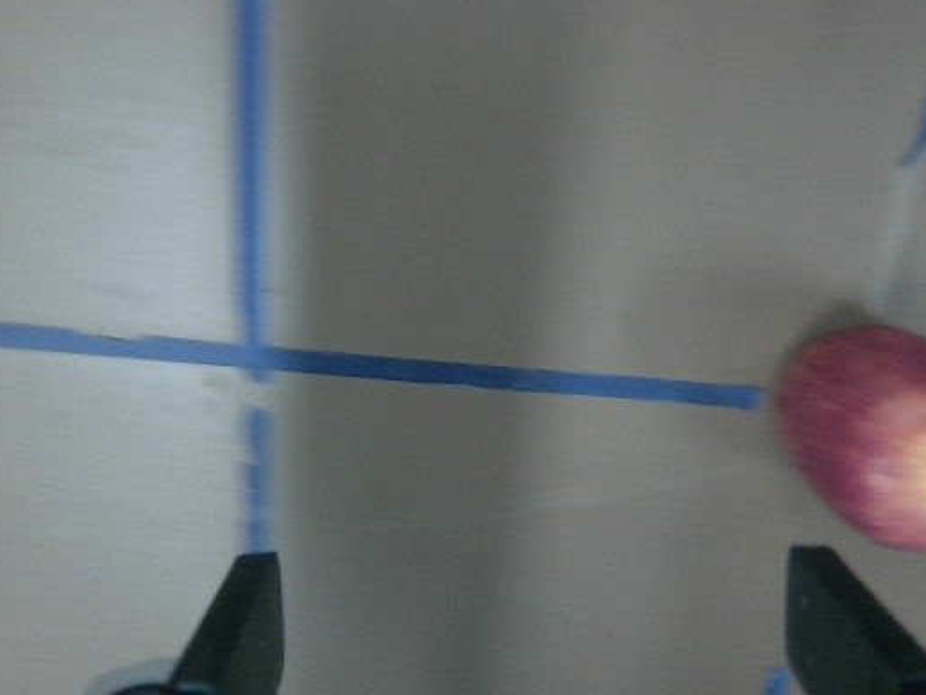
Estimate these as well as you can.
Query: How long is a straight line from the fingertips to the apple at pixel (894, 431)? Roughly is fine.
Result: 181 mm
